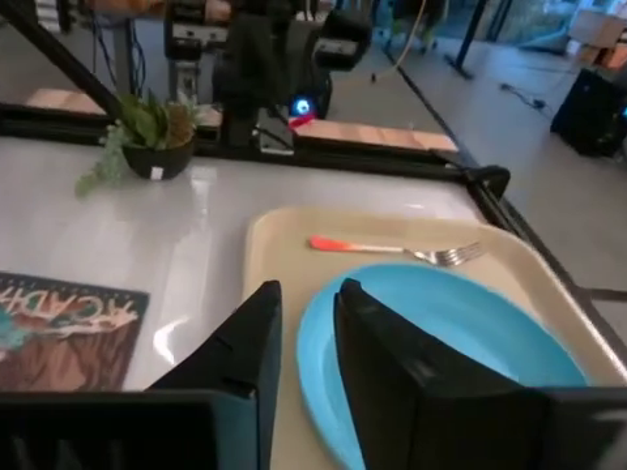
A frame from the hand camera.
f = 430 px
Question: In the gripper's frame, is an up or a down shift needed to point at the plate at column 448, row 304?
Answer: down

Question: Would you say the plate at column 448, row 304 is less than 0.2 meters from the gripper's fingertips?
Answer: nope

